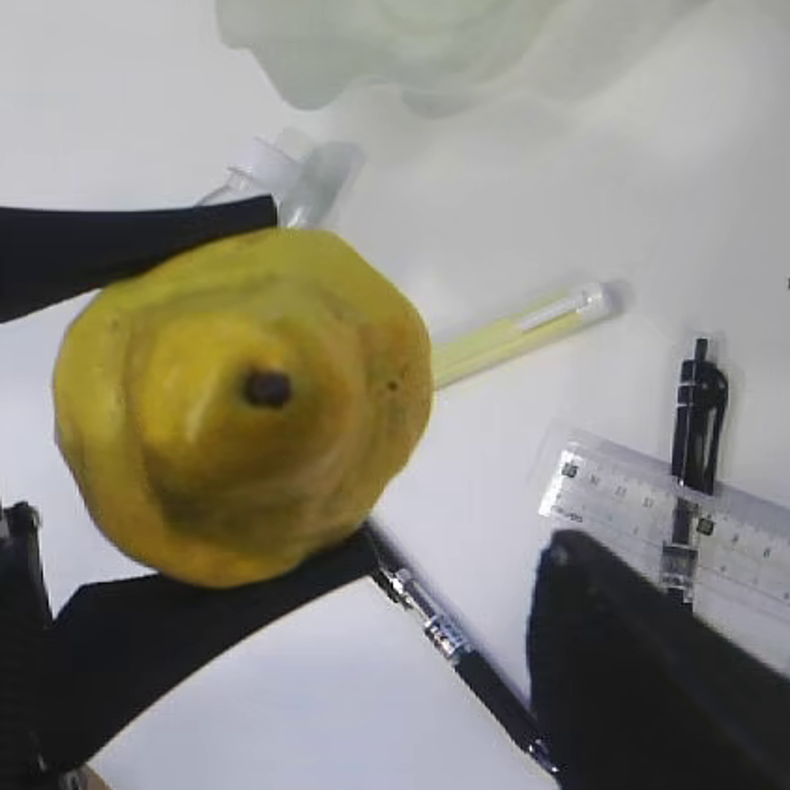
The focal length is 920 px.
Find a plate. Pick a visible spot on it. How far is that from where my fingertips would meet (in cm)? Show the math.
Where the fingertips would meet: at (277, 561), depth ≈ 12.1 cm
Plate: at (431, 21), depth ≈ 43.7 cm
Forward = object depth - fingertip depth = 43.7 - 12.1 = 31.6 cm
Right of the fingertips ≈ 7.0 cm
Down from the fingertips ≈ -19.0 cm
Distance = √(forward² + right² + down²) = √(31.6² + 7.0² + (-19.0)²) = 37.5 cm
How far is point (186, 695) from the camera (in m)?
0.445
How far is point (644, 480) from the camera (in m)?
0.341
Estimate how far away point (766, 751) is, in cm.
7.1
